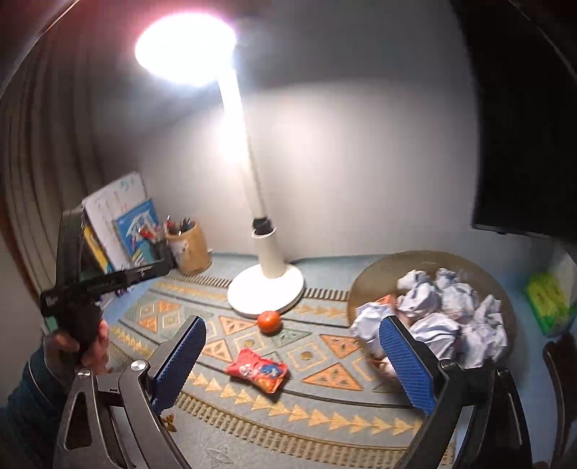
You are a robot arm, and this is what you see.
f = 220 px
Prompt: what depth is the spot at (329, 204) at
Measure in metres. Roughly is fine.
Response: That's 0.42 m.

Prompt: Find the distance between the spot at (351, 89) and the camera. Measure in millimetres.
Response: The depth is 288 mm.

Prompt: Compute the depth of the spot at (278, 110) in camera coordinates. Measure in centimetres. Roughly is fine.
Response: Somewhere near 35 cm.

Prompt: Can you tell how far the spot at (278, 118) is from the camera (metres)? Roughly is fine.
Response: Maybe 0.36 m.

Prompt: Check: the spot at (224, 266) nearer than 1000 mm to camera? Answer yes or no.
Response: Yes

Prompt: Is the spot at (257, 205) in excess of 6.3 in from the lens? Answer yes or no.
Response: Yes

